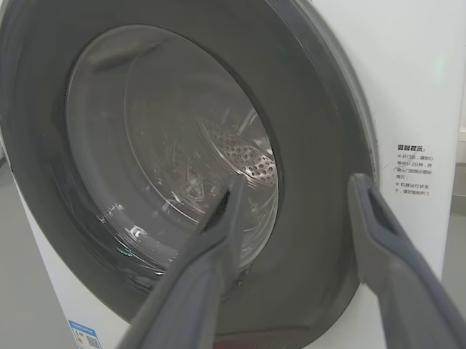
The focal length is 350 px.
In reality, the warning sticker located at (412, 175) is 0.03 m wide.
